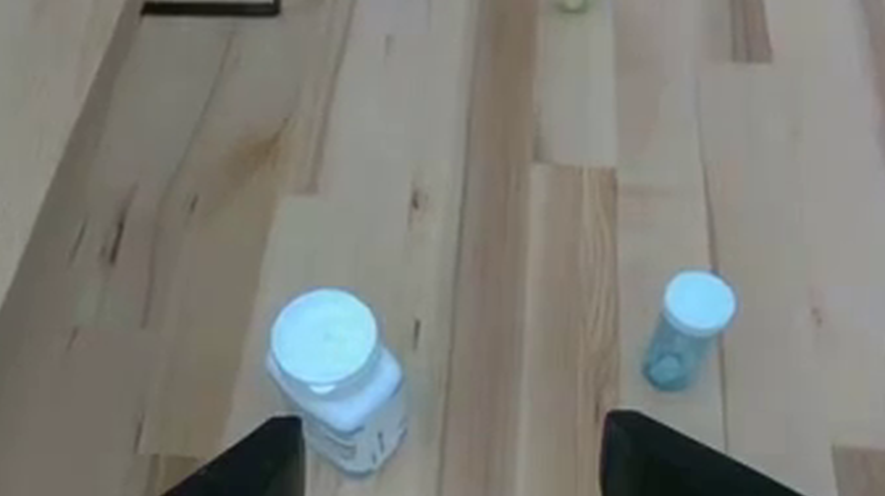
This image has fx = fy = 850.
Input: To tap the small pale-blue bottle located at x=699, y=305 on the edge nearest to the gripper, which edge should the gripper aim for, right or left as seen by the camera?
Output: left
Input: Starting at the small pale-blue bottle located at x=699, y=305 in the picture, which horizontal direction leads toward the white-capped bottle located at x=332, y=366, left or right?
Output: left
